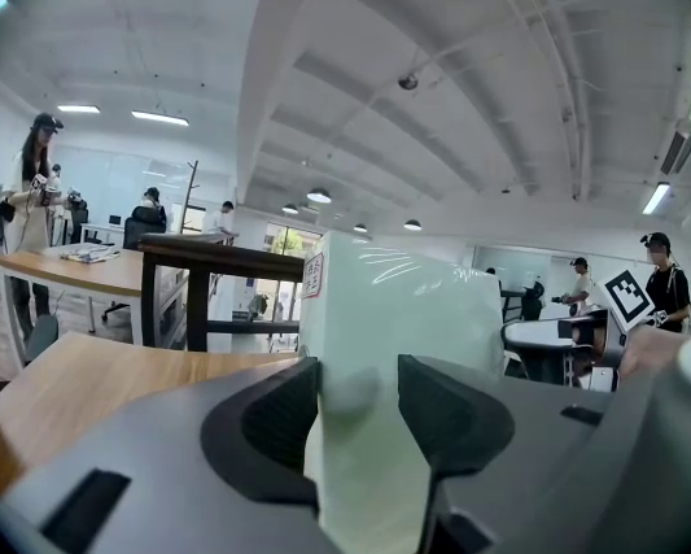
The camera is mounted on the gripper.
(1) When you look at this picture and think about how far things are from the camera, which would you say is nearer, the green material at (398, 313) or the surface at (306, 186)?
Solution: green material at (398, 313)
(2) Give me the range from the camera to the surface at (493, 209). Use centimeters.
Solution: 461.7
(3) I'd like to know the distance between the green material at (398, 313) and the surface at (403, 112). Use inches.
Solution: 161.4
